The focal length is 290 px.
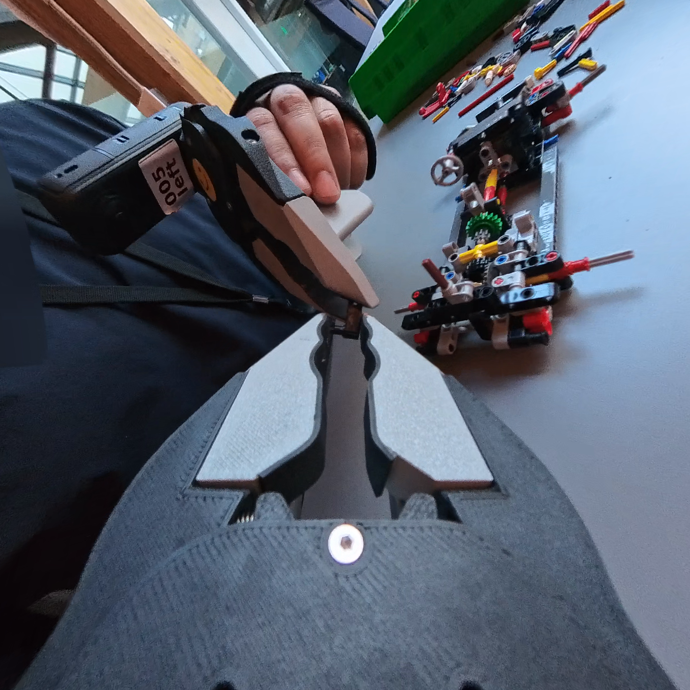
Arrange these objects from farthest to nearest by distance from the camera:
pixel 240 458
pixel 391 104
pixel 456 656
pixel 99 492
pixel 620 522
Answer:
pixel 391 104 → pixel 99 492 → pixel 620 522 → pixel 240 458 → pixel 456 656

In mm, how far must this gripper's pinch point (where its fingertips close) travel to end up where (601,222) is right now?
157

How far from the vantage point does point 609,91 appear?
0.211 meters

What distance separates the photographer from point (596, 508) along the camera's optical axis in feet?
0.354

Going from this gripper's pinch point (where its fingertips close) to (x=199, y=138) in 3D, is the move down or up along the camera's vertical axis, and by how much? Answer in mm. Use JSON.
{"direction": "up", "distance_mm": 98}

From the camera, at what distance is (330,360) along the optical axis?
28.4 cm

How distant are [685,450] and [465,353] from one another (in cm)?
9.7

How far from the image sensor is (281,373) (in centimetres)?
9.5

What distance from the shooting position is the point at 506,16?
1.361ft

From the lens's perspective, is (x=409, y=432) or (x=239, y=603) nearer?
(x=239, y=603)

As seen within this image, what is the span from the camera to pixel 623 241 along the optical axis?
0.151 meters

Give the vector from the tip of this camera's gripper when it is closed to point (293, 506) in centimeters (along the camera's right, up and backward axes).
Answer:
(-3.7, -13.1, -5.8)

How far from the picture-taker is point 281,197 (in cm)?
13.7

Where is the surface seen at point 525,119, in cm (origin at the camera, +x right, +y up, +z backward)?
(12.5, 15.6, -20.0)

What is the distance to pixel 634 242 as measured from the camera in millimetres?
147

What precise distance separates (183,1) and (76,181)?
17.130 ft

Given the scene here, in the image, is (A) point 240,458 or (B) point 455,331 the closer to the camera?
(A) point 240,458

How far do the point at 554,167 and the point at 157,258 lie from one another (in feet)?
1.018

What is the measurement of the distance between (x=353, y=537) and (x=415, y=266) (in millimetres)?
250

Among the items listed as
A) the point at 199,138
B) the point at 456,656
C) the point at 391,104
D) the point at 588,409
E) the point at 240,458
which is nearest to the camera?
the point at 456,656

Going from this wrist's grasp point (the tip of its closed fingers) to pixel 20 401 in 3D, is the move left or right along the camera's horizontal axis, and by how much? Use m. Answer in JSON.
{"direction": "left", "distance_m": 0.191}

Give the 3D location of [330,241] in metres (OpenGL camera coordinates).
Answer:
(-0.007, 0.050, -0.141)

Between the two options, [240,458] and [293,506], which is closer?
[240,458]

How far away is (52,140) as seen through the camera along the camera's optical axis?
248mm

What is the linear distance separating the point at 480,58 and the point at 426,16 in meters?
0.112

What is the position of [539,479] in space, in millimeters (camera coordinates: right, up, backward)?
(43, -30, -64)

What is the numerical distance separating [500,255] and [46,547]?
0.314m
